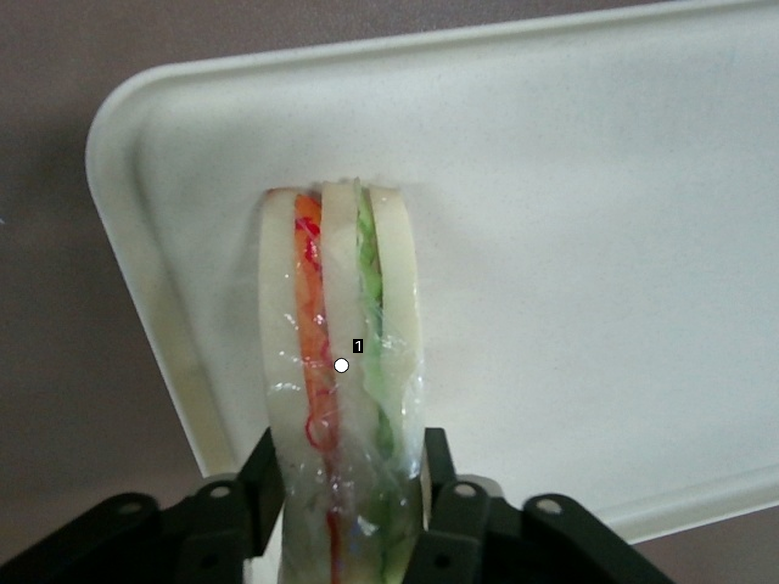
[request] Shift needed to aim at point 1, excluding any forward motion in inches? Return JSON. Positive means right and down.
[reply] {"right_in": -0.1, "down_in": -1.5}
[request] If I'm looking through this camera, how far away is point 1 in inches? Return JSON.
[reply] {"result_in": 5.1}
